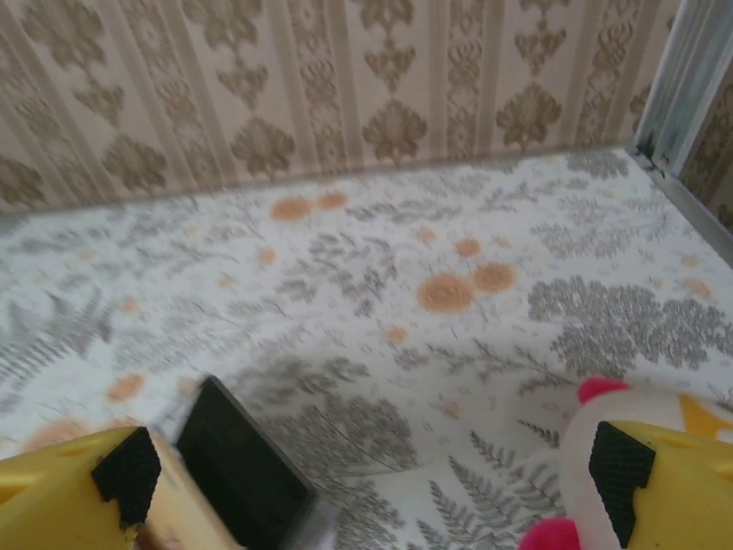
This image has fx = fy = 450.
The photo places the point at column 233, row 238 at a depth of 411 mm.
The photo places the point at column 448, row 452 at a depth of 255 mm.
The photo places the point at column 192, row 252 at a depth of 403 mm.
